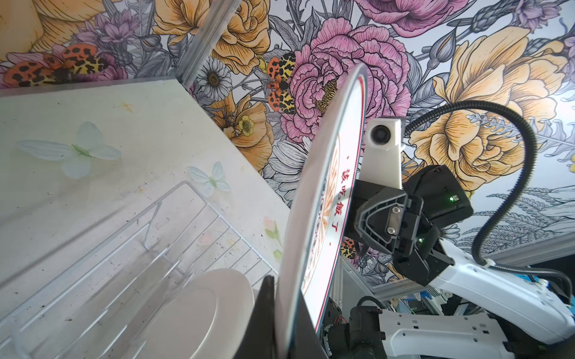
How far from the camera would you say the spot at pixel <184, 164> is? 470 mm
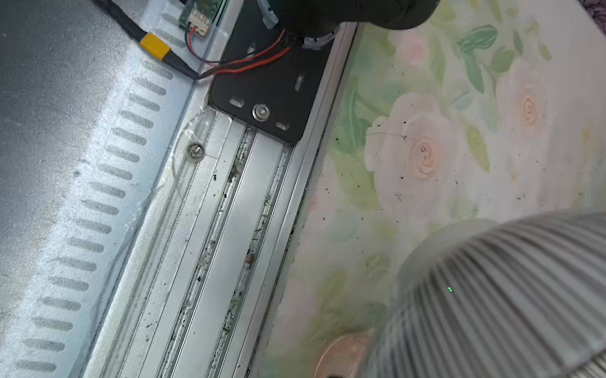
How far from the camera would you say the spot at pixel <177, 84> is? 246 mm
